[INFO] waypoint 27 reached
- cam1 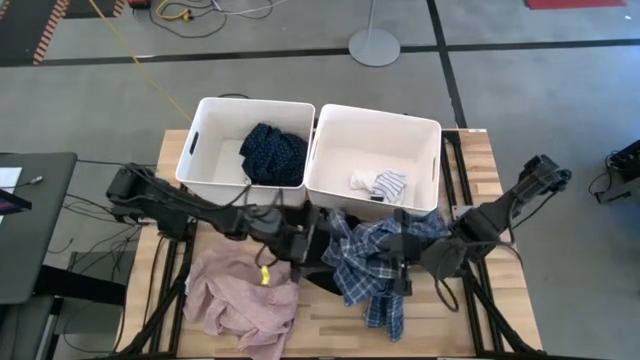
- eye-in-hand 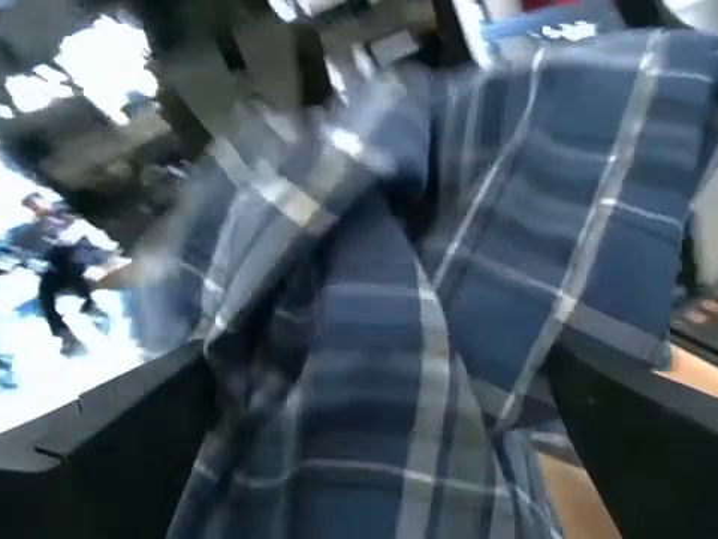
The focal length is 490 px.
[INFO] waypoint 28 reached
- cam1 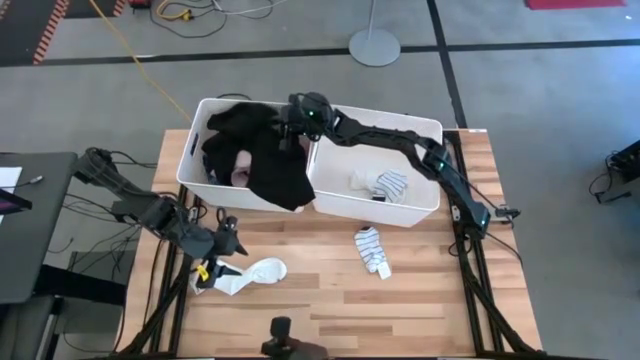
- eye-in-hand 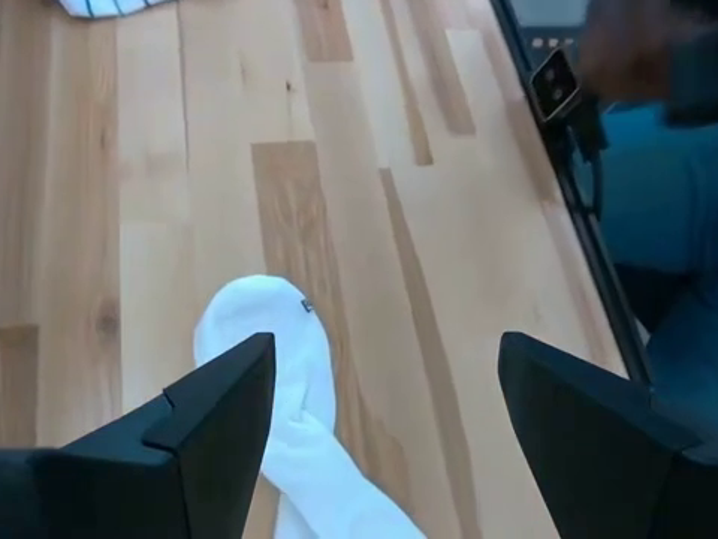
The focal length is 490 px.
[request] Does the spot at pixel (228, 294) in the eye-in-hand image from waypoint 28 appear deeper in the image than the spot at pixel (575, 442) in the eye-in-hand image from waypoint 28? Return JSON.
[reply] {"value": true}
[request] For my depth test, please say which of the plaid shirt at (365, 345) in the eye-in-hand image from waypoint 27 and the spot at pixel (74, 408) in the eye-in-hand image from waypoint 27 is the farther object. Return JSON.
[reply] {"value": "plaid shirt at (365, 345) in the eye-in-hand image from waypoint 27"}
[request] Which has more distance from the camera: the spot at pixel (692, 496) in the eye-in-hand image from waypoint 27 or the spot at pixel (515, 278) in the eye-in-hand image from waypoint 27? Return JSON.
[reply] {"value": "spot at pixel (515, 278) in the eye-in-hand image from waypoint 27"}
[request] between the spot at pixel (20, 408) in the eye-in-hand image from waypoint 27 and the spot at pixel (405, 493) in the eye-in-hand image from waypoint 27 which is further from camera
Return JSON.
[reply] {"value": "spot at pixel (20, 408) in the eye-in-hand image from waypoint 27"}
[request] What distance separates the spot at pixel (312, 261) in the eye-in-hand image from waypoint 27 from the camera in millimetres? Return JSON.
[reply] {"value_mm": 104}
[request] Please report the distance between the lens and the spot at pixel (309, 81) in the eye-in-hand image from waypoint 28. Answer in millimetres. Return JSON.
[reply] {"value_mm": 371}
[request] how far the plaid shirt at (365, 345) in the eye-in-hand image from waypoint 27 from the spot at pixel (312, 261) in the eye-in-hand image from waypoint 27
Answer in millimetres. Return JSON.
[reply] {"value_mm": 22}
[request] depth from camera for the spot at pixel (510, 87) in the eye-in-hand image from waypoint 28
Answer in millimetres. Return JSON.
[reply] {"value_mm": 417}
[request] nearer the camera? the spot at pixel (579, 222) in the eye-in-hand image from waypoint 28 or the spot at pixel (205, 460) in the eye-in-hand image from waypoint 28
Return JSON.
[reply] {"value": "spot at pixel (205, 460) in the eye-in-hand image from waypoint 28"}
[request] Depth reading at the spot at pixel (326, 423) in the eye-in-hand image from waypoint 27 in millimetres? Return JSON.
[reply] {"value_mm": 95}
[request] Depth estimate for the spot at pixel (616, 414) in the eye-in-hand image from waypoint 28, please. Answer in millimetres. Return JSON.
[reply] {"value_mm": 69}
